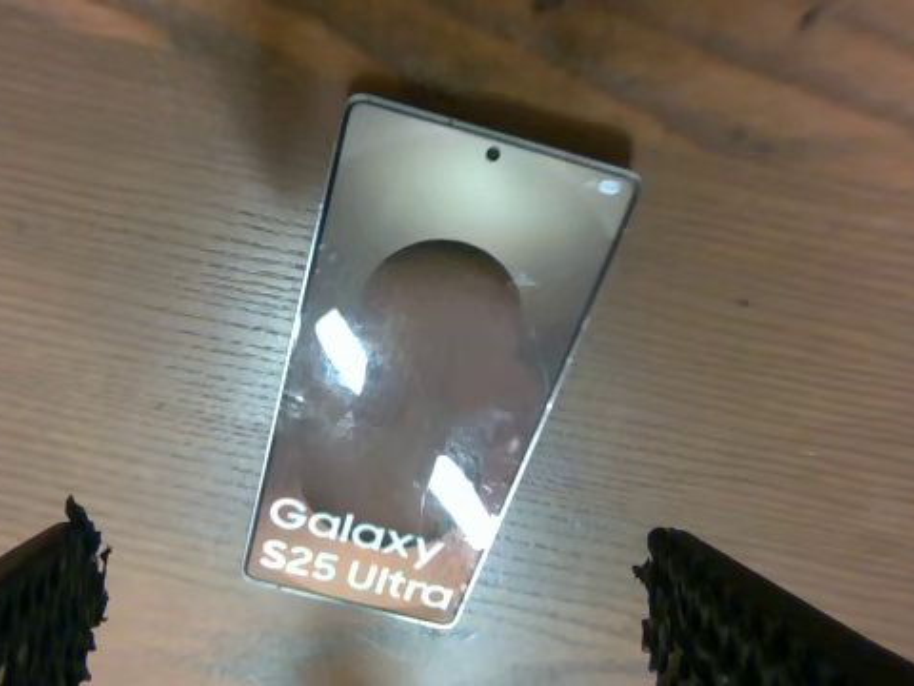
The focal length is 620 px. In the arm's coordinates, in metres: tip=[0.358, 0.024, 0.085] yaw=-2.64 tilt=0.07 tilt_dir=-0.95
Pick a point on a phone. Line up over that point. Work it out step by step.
Phone: pixel (473, 220)
Where the gripper would land: (387, 350)
Error right in the image ≈ 0.022 m
Error up in the image ≈ 0.037 m
Image right, in the arm's axes = (cos(yaw), sin(yaw)) = (cos(-2.64), sin(-2.64)) = (-0.877, -0.481)
Image up, in the arm's axes = (-sin(yaw), cos(yaw)) = (0.481, -0.877)
Move = error right × image right + error up × image up = 0.022 × (-0.877, -0.481) + 0.037 × (0.481, -0.877) = (-0.001, -0.043) m
New position = tip + move = (0.358, 0.024) + (-0.001, -0.043) = (0.357, -0.019) m
Distance to move = √((-0.001)² + (-0.043)²) = 0.043 m
Lined up before moving (within 0.02 m)? 0.043 ≥ 0.02, so no
